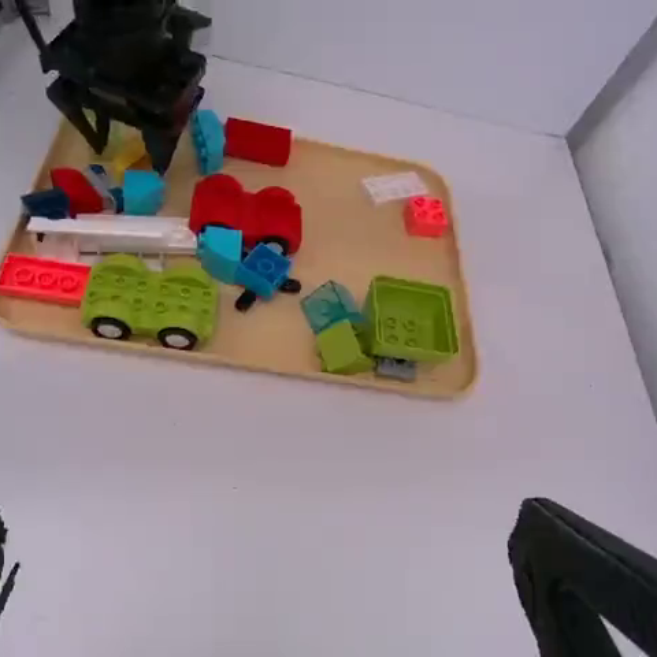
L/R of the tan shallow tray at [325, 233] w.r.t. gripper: Right
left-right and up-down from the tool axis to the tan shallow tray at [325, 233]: 6 cm to the right / 6 cm down
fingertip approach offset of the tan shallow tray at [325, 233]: 41 cm
